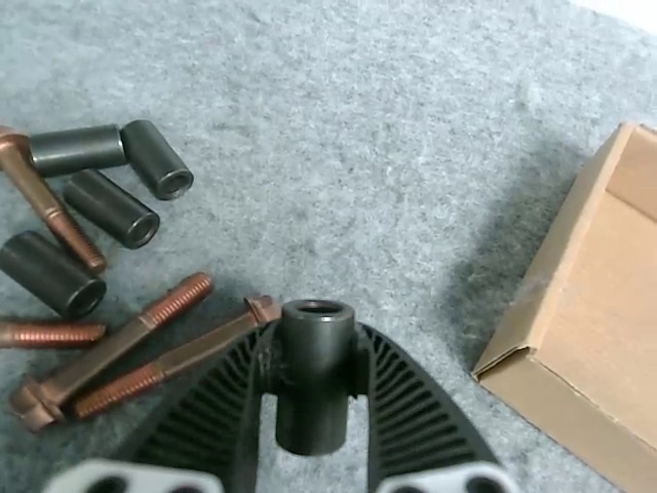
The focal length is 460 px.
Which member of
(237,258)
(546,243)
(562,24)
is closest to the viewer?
(237,258)

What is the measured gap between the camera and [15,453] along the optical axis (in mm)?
139

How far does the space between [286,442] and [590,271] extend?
0.570 feet

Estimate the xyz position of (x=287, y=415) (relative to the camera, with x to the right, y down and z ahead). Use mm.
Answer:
(-13, 42, 114)

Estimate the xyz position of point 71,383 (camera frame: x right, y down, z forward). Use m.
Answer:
(-0.083, 0.042, 0.144)

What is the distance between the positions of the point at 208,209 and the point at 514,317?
0.432 feet

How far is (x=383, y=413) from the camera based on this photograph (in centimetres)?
9.2

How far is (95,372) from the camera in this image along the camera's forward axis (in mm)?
149

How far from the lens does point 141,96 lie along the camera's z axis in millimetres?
219

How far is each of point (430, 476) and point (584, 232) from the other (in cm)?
14.1

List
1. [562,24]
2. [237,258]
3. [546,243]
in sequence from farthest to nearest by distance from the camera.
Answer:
[562,24] > [546,243] > [237,258]

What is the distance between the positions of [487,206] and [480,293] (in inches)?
1.97

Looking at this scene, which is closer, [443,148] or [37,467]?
[37,467]

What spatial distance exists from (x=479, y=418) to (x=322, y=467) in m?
0.062

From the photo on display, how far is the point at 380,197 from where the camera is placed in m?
0.219

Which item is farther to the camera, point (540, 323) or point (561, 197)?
point (561, 197)

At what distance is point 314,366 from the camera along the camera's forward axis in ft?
0.367

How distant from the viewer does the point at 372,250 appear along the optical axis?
203 millimetres

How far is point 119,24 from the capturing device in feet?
0.789

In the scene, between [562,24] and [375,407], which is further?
[562,24]

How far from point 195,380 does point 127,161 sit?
12.9 cm

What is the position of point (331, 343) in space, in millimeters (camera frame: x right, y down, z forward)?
(-2, 24, 112)

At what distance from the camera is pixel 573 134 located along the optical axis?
10.88 inches
